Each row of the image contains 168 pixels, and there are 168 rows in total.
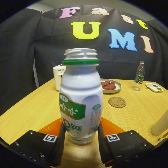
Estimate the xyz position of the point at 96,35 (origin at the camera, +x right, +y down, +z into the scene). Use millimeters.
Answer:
(122, -547, 590)

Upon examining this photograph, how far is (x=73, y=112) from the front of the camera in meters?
0.076

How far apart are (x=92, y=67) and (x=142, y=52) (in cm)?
94.0

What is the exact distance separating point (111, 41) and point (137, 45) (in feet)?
1.068

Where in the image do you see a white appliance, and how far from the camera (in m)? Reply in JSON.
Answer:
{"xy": [58, 77], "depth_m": 0.385}

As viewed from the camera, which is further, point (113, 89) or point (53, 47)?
point (53, 47)

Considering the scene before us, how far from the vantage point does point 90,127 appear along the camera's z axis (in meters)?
0.089

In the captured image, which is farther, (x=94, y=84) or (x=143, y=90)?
(x=143, y=90)

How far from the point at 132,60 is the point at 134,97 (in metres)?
0.536

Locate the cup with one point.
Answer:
(165,120)

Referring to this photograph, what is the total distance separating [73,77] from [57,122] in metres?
0.095

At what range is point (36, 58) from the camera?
0.680 metres

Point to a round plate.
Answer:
[115, 90]

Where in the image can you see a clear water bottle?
[139,76]

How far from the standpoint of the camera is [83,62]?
67 millimetres

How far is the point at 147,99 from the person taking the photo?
31.8cm

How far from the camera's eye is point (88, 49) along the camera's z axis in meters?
0.068

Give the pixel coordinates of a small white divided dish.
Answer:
(154, 87)

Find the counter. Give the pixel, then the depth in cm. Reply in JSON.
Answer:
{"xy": [141, 112], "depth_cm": 23.1}

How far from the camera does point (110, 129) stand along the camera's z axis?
8.6 cm

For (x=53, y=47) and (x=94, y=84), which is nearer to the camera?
(x=94, y=84)

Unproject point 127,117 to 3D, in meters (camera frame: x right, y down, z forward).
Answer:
(0.164, 0.139, 0.223)

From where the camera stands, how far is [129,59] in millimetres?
659
